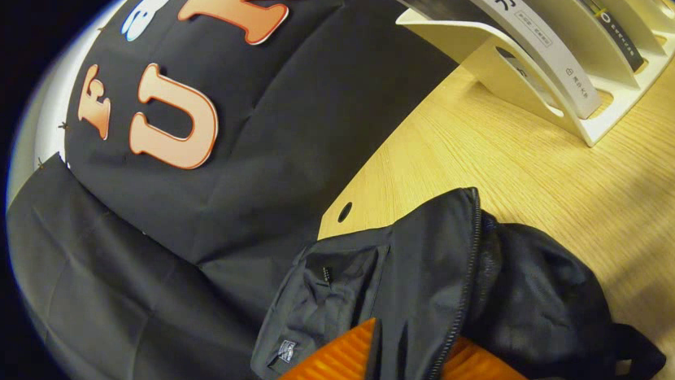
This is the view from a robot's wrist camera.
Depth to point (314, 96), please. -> about 22.1 in
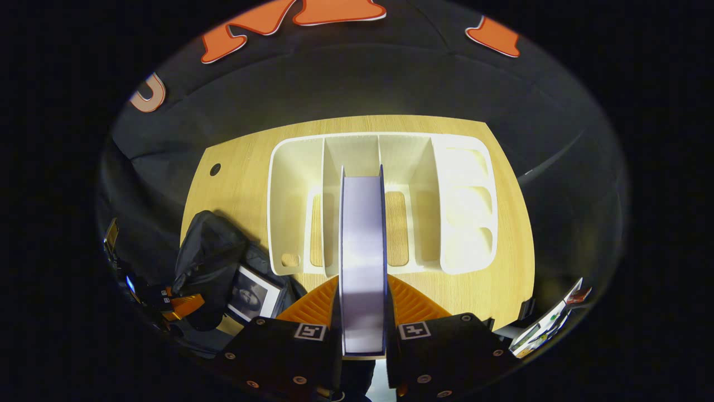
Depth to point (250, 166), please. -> about 18.1 in
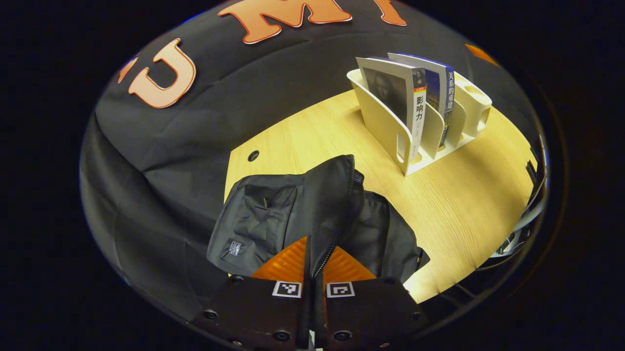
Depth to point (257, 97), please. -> about 18.4 in
